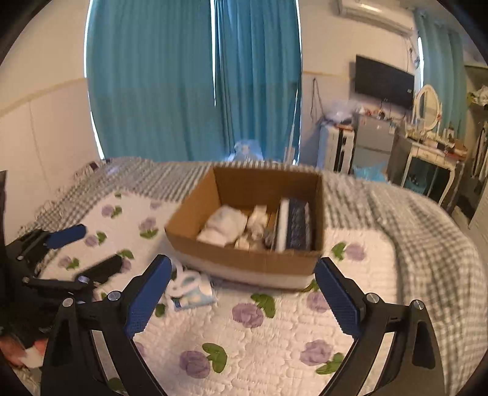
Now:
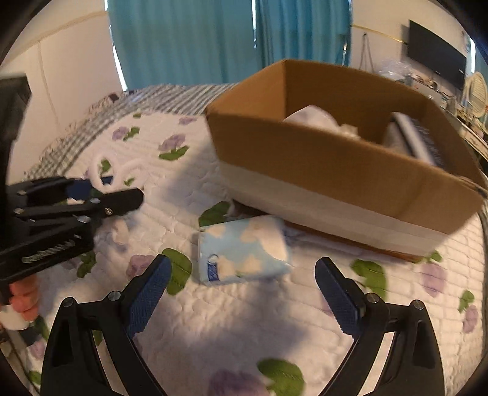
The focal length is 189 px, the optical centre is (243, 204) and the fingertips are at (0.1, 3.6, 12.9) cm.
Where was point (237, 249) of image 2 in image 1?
[188, 291]
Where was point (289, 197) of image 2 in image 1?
[208, 266]
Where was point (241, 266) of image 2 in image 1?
[191, 299]
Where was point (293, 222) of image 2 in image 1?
[216, 276]
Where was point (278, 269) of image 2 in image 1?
[209, 300]
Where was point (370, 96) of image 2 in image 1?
[273, 184]
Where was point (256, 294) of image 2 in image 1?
[201, 313]
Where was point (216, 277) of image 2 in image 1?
[179, 305]
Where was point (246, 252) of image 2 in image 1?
[192, 293]
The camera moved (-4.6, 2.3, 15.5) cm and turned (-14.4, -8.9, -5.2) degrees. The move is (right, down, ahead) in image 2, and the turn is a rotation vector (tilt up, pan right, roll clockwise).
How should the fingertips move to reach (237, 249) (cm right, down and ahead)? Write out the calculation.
Match in image 1: (188, 291)
Lens distortion: too large to triangulate
Depth ≈ 14.3 cm
Right of the camera = (x - centre x) * depth / focal length = (237 - 243) * 14.3 / 189 = -0.5 cm
Down from the camera = (y - centre y) * depth / focal length = (249 - 204) * 14.3 / 189 = 3.4 cm
Offset = (right, down, depth) - fingertips = (-0.5, 3.4, 14.3) - (0.1, 3.6, 12.9) = (-0.6, -0.2, 1.4) cm
If I closed now, would that point be between the fingertips? maybe
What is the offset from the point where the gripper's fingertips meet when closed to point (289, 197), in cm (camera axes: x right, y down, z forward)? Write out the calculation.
Match in image 1: (208, 266)
Lens distortion: too large to triangulate
Depth ≈ 13.1 cm
Right of the camera = (x - centre x) * depth / focal length = (289 - 243) * 13.1 / 189 = 3.2 cm
Down from the camera = (y - centre y) * depth / focal length = (197 - 204) * 13.1 / 189 = -0.5 cm
Offset = (right, down, depth) - fingertips = (3.2, -0.5, 13.1) - (0.1, 3.6, 12.9) = (3.1, -4.1, 0.2) cm
If I closed now, would that point be between the fingertips? no
